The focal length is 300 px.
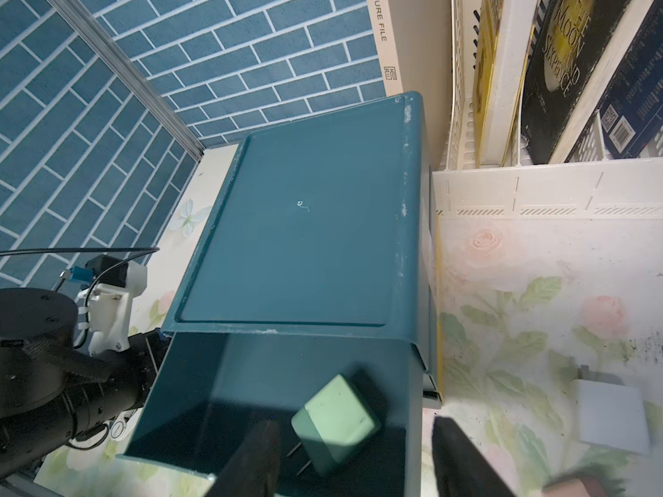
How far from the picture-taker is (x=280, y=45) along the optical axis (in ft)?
2.03

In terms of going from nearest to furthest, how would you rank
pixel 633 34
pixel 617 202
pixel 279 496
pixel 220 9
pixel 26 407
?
1. pixel 279 496
2. pixel 26 407
3. pixel 633 34
4. pixel 617 202
5. pixel 220 9

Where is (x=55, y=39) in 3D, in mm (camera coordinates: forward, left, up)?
(618, 533, 376)

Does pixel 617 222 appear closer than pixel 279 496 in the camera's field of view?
No

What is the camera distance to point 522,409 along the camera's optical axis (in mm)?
299

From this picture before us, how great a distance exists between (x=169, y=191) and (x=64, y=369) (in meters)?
0.67

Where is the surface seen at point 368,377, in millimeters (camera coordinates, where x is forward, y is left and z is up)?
(216, -28, -89)

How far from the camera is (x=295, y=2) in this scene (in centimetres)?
55.1

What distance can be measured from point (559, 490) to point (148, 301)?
0.69 metres

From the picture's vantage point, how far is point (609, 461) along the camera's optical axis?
256 mm

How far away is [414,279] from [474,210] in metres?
0.29

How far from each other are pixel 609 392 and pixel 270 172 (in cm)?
36.5

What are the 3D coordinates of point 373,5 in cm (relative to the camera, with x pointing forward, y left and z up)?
(26.5, -3.7, 19.6)

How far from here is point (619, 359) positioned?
290 millimetres

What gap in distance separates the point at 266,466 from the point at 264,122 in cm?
80.2

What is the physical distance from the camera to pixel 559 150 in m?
0.39

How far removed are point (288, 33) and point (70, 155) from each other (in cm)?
49.3

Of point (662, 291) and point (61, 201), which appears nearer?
point (662, 291)

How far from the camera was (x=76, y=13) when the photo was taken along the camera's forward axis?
635 millimetres

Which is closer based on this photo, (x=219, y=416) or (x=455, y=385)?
(x=219, y=416)

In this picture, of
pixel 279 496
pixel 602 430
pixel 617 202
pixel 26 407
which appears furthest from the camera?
pixel 617 202

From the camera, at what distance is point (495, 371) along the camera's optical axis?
325mm

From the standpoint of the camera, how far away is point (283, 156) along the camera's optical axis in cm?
28.5
